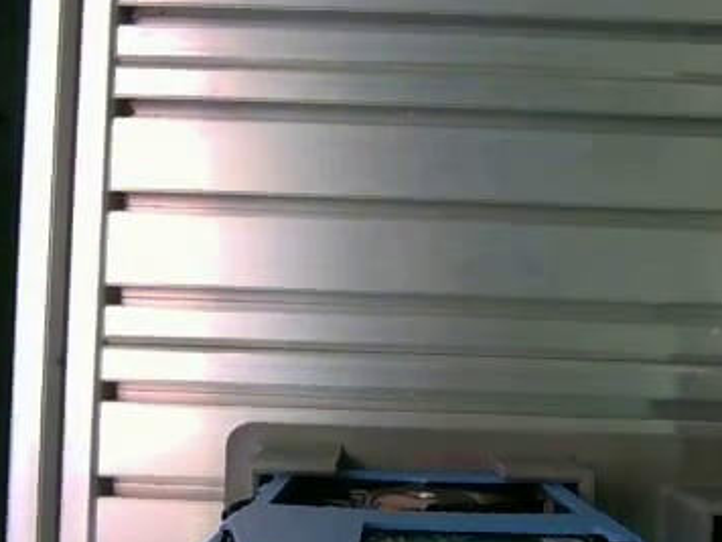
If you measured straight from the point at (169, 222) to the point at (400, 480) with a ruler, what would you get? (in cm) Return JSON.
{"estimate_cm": 14.4}
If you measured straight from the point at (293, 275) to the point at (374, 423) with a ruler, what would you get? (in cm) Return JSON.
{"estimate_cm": 7.0}
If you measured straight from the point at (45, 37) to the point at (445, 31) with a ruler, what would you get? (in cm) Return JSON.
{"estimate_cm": 16.9}
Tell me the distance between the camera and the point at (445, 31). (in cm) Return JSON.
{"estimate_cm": 34.5}
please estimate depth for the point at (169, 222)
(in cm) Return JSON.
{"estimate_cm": 34.1}
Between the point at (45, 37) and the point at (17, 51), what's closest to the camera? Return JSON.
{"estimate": "point at (45, 37)"}
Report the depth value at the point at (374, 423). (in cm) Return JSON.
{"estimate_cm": 32.9}
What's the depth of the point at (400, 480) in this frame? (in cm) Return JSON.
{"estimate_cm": 29.4}
